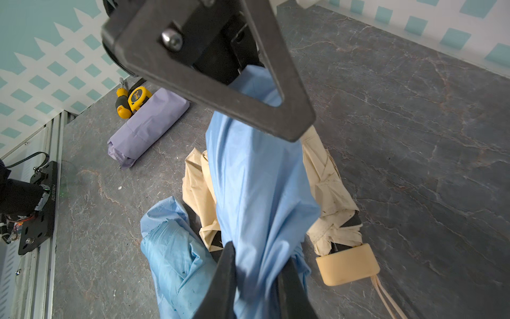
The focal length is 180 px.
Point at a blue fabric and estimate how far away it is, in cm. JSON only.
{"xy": [183, 265], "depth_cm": 20.3}
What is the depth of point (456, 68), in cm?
25.3
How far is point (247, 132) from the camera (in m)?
0.074
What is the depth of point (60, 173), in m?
0.442
